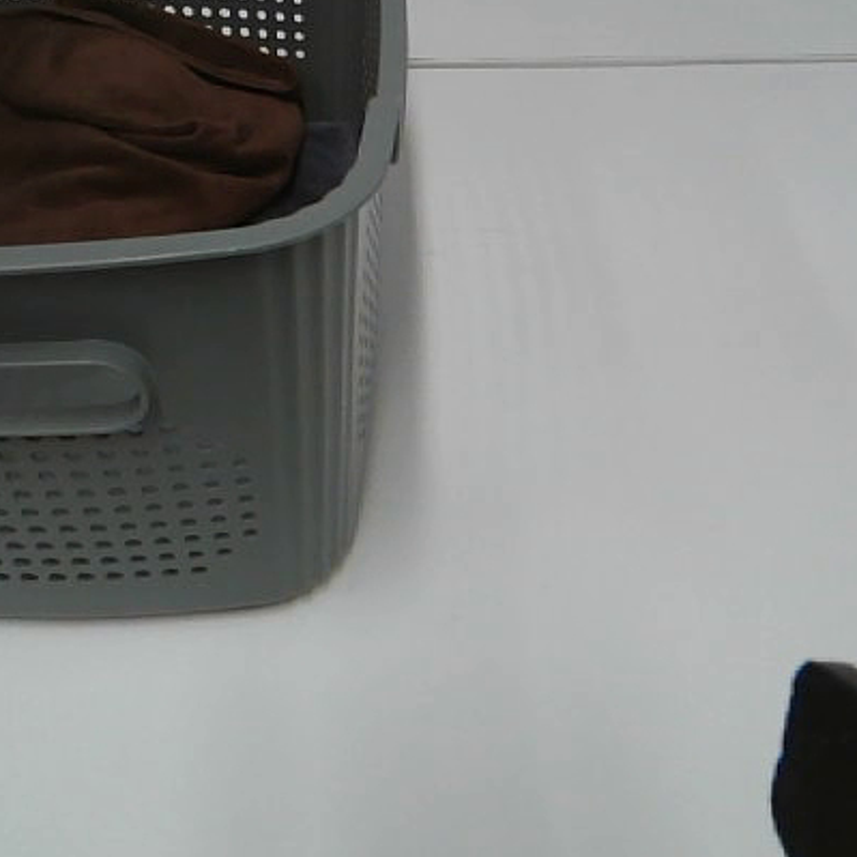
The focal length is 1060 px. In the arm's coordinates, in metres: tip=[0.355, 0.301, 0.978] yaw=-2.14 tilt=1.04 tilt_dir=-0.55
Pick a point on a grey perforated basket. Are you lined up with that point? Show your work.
Grey perforated basket: at (65, 482)
Where the gripper would land if lowered straight down: below the picture
Offset right in the picture ≈ -0.089 m
Offset up in the picture ≈ 0.141 m
Picture right, in the arm's axes = (cos(yaw), sin(yaw)) = (cos(-2.14), sin(-2.14)) = (-0.539, -0.842)
Picture up, in the arm's axes = (-sin(yaw), cos(yaw)) = (0.842, -0.539)
Move = offset right · picture right + offset up · picture up = -0.089 · (-0.539, -0.842) + 0.141 · (0.842, -0.539) = (0.167, -0.001) m
Target = tip + move = (0.355, 0.301) + (0.167, -0.001) = (0.522, 0.300) m
Distance to move = √(0.167² + (-0.001)²) = 0.167 m
Lined up (within 0.02 m)? 0.167 ≥ 0.02, so no
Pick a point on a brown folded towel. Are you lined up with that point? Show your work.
Brown folded towel: at (121, 138)
Where the gripper would land if lowered straight down: below the picture
Offset right in the picture ≈ -0.113 m
Offset up in the picture ≈ 0.373 m
Picture right, in the arm's axes = (cos(yaw), sin(yaw)) = (cos(-2.14), sin(-2.14)) = (-0.539, -0.842)
Picture up, in the arm's axes = (-sin(yaw), cos(yaw)) = (0.842, -0.539)
Move = offset right · picture right + offset up · picture up = -0.113 · (-0.539, -0.842) + 0.373 · (0.842, -0.539) = (0.375, -0.106) m
Target = tip + move = (0.355, 0.301) + (0.375, -0.106) = (0.730, 0.195) m
Distance to move = √(0.375² + (-0.106)²) = 0.390 m
Lined up (within 0.02 m)? 0.390 ≥ 0.02, so no
